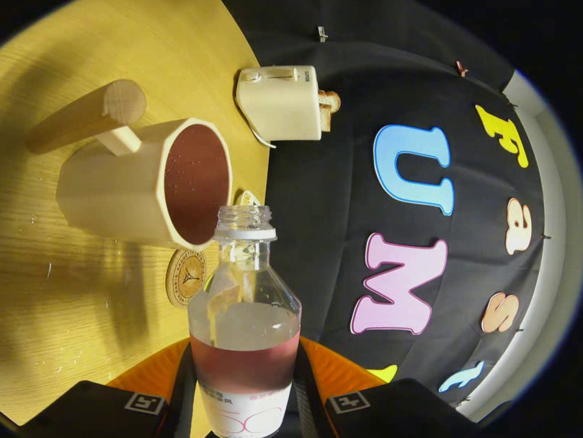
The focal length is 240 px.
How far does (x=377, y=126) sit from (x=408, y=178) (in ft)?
0.717

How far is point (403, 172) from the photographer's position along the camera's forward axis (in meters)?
0.678

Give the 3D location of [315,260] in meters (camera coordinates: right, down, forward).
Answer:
(0.072, 0.135, 0.678)

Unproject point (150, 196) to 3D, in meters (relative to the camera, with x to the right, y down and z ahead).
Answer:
(-0.052, -0.011, 0.077)

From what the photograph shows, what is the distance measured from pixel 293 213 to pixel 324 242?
0.432 ft

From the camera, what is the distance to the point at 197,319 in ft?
0.303

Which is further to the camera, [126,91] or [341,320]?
[341,320]

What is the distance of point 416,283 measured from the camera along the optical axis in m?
0.647

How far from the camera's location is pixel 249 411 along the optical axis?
85mm

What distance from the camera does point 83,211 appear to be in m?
0.090

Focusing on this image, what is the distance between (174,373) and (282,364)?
0.053 meters

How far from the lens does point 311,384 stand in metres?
0.080

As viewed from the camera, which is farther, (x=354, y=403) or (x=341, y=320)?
(x=341, y=320)

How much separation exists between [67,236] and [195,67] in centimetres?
32.1

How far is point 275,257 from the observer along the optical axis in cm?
68.9

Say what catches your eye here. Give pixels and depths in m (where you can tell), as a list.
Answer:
- cream toaster (281, 102): 0.392 m
- cream cup (143, 185): 0.077 m
- clear uncapped bottle (243, 319)
- round wooden coaster (184, 277): 0.242 m

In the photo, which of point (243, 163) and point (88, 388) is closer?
point (88, 388)

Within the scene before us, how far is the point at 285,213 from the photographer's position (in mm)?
698
